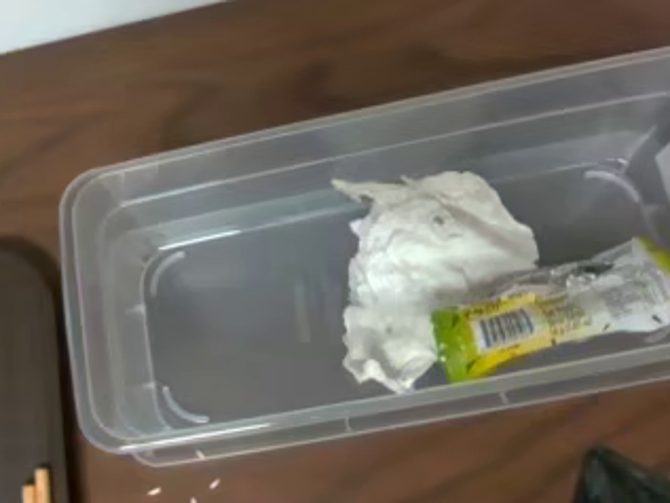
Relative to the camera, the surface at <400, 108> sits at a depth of 12.9 in.
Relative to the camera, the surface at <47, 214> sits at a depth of 16.4 in.
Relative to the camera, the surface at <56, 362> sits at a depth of 15.0 in.
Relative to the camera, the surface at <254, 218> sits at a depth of 15.7 in.
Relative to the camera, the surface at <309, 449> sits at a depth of 14.8 in.
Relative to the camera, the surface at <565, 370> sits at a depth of 12.5 in.
